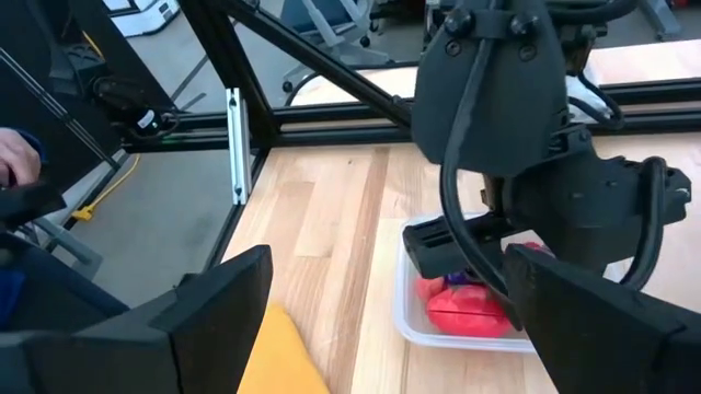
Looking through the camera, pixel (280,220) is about four hundred forty-two millimetres away.
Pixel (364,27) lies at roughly one thousand nine hundred fifty millimetres from the camera.
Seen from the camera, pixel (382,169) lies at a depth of four hundred fifty-eight millimetres.
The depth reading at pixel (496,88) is one hundred forty-seven millimetres.
